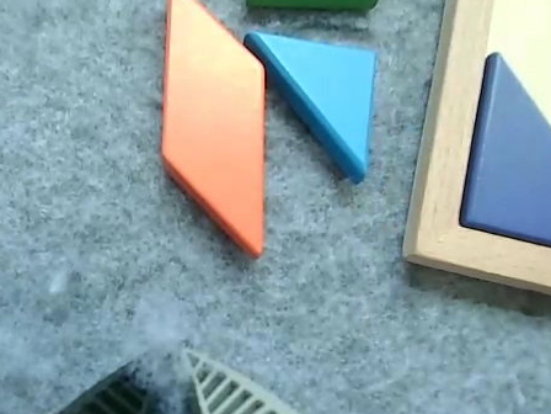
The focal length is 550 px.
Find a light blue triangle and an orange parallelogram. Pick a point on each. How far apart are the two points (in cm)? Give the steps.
Light blue triangle: at (325, 80), depth ~ 13.9 cm
Orange parallelogram: at (213, 105), depth ~ 13.7 cm
Difference across the image ~ 2.9 cm
Depth difference = 13.9 - 13.7 = 0.2 cm
Straight-line distance = sqrt(difference across the image**2 + depth difference**2) = sqrt(2.9**2 + 0.2**2) = 2.9 cm
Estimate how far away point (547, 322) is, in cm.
14.2
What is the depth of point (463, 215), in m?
0.14
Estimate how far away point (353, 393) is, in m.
0.14
